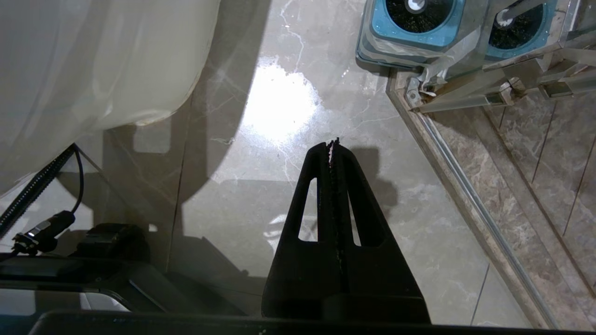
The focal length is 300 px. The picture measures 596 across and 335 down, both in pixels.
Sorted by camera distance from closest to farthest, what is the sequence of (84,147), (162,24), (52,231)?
(162,24) < (52,231) < (84,147)

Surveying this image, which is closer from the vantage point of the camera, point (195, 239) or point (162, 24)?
point (162, 24)

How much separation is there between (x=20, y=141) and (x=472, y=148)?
554 millimetres

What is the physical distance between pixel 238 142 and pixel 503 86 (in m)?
0.406

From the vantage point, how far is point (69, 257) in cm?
40.8

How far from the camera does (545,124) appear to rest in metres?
0.515

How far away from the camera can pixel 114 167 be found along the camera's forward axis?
22.25 inches

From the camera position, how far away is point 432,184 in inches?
21.35

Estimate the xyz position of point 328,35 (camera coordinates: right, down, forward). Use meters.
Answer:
(0.051, -0.230, 0.519)

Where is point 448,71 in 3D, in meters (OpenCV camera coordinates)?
(0.189, -0.123, 0.380)

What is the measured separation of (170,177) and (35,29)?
0.413 m

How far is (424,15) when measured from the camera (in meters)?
0.355

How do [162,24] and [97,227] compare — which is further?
[97,227]

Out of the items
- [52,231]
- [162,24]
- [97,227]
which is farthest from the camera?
[97,227]

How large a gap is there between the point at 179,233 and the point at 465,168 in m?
0.526

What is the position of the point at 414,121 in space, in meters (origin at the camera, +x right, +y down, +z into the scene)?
(0.190, -0.078, 0.495)

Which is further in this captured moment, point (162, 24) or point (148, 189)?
point (148, 189)

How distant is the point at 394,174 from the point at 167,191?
0.422 metres

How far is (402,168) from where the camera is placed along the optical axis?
1.775 ft

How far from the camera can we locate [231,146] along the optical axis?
1.798ft

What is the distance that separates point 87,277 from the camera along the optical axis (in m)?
0.365

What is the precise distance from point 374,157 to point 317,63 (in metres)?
0.193

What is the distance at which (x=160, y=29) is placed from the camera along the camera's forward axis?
1.239ft
